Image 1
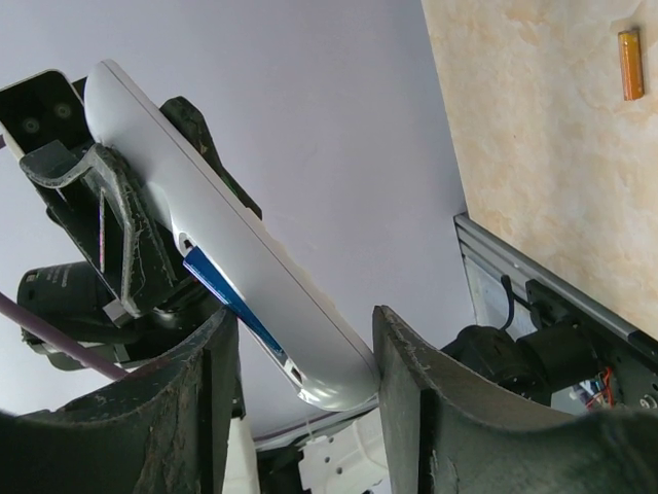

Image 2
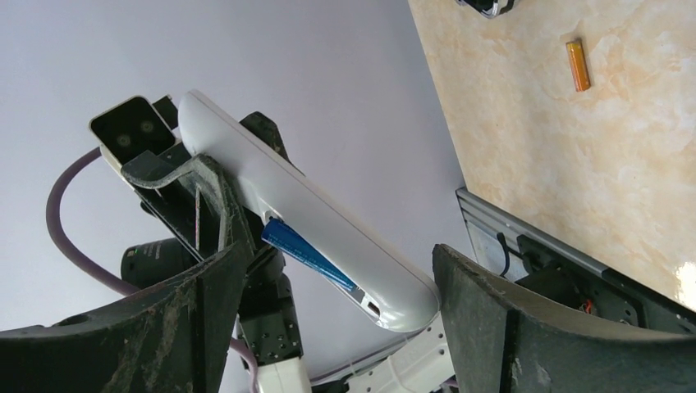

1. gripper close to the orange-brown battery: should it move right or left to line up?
right
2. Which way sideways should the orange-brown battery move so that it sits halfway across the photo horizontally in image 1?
left
